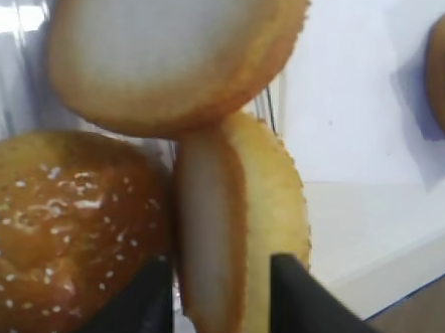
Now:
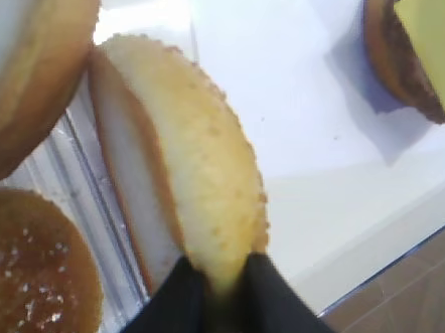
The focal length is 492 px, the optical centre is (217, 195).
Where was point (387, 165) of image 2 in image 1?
[425, 189]
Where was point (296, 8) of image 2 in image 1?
[376, 22]
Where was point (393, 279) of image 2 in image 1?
hidden
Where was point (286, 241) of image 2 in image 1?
[332, 247]
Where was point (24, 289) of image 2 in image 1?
[118, 238]
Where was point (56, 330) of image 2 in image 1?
hidden
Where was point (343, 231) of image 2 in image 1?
[381, 248]
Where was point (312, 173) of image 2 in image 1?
[364, 185]
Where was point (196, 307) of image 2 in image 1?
on the gripper
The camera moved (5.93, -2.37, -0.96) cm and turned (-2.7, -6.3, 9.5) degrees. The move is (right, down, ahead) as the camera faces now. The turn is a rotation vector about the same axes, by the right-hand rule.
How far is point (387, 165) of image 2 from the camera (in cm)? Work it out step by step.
Match in image 1: (425, 189)
Lens distortion: small
With the camera's turn undone = (425, 189) rotated by (2.7, 6.3, -9.5) degrees = (487, 124)
Disparity in x = 487 − 387 = 100 px
Pixels from centre = 487 − 217 = 270 px
Depth = (focal length × move right − pixels from centre × move ahead) / disparity = (492 × 5.93 − 270 × (-0.96)) / 100 = (2917.56 − (-259.2)) / 100 = 3176.76 / 100 = 31.8 cm
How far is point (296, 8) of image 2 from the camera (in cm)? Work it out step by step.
Match in image 1: (376, 22)
Lens distortion: small
With the camera's turn undone = (376, 22) rotated by (2.7, 6.3, -9.5) degrees = (407, -42)
Disparity in x = 407 − 296 = 111 px
Pixels from centre = 407 − 217 = 190 px
Depth = (focal length × move right − pixels from centre × move ahead) / disparity = (492 × 5.93 − 190 × (-0.96)) / 111 = (2917.56 − (-182.4)) / 111 = 3099.96 / 111 = 27.9 cm
